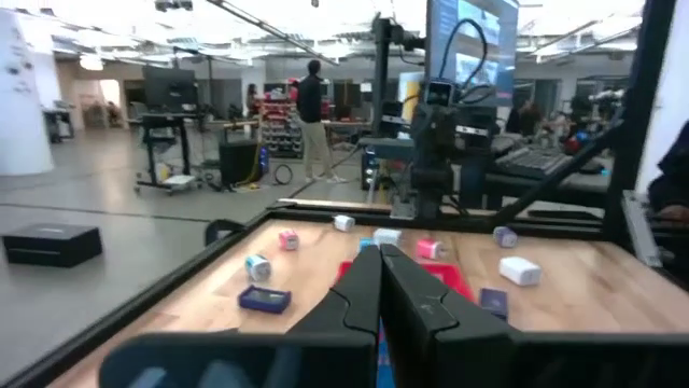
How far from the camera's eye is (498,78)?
136.1 centimetres

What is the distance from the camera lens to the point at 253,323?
426 millimetres

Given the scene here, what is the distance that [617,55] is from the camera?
435.7 centimetres

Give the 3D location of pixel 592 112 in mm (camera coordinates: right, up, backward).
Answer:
(3166, 1093, -4458)

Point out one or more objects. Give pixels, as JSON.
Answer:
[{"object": "person", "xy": [315, 119]}]

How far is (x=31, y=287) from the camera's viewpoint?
207.8 cm

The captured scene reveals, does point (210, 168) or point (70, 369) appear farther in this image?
point (210, 168)

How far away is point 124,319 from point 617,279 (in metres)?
0.704

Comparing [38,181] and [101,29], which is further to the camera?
[101,29]

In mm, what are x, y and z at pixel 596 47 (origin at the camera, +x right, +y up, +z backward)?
(3146, 1882, -4348)

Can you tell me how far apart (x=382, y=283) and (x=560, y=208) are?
99.3cm

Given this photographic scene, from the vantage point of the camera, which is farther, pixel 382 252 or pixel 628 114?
pixel 628 114

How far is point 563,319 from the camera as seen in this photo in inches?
17.28

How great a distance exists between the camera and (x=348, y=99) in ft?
16.779

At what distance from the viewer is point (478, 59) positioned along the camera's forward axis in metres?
1.214

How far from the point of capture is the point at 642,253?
0.608 meters

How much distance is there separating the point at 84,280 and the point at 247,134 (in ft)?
10.722

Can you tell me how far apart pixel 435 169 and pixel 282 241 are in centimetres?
33.7
